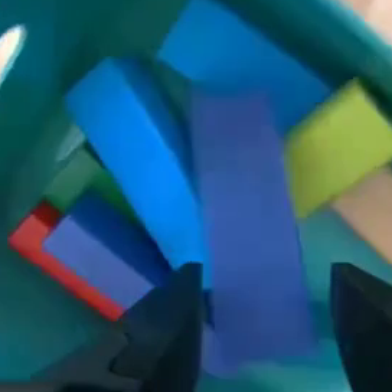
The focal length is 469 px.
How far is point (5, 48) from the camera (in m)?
0.154
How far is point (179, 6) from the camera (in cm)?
13.9
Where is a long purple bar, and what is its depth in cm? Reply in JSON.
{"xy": [251, 215], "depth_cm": 10.8}
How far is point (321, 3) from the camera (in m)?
0.106
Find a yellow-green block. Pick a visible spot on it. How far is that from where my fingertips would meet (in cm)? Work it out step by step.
Where the fingertips would meet: at (262, 287), depth: about 11.0 cm
Yellow-green block: at (344, 146), depth: about 13.0 cm
Forward = object depth - fingertip depth = 13.0 - 11.0 = 2.0 cm
Right of the fingertips: about 2.5 cm
Down from the fingertips: about -3.6 cm
Straight-line distance = sqrt(forward^2 + right^2 + down^2) = sqrt(2.0^2 + 2.5^2 + (-3.6)^2) = 4.8 cm
